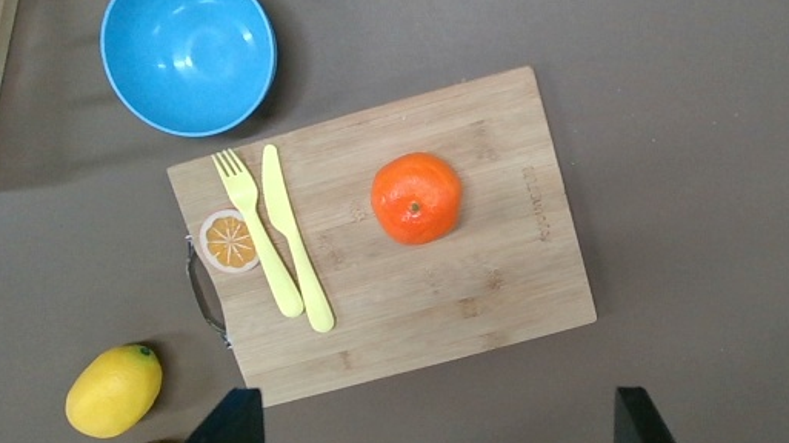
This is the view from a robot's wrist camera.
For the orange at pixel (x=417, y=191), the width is seven centimetres.
